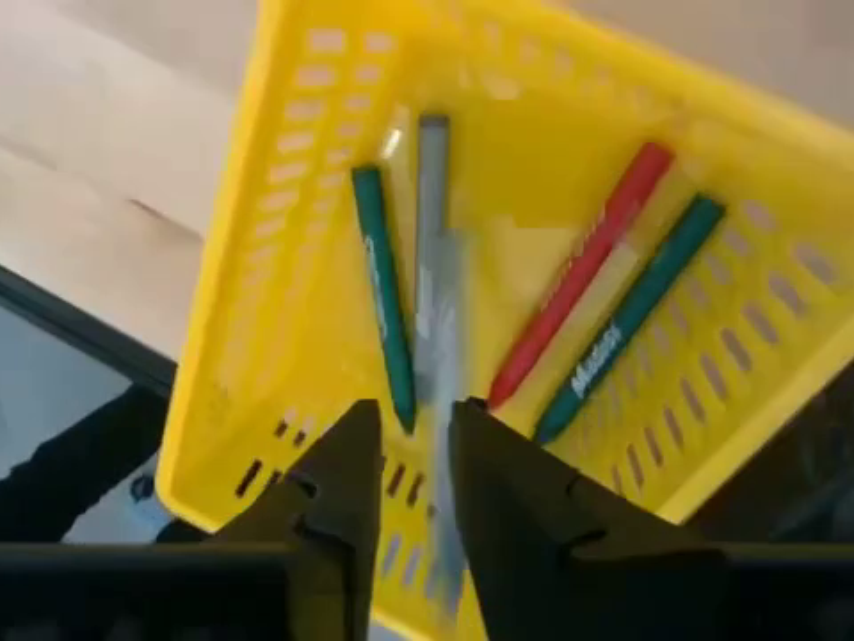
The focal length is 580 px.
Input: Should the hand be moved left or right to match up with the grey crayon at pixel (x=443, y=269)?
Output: right
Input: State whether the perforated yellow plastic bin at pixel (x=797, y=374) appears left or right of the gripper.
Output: right
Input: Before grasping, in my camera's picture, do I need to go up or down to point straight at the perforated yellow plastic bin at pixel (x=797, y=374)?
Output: up
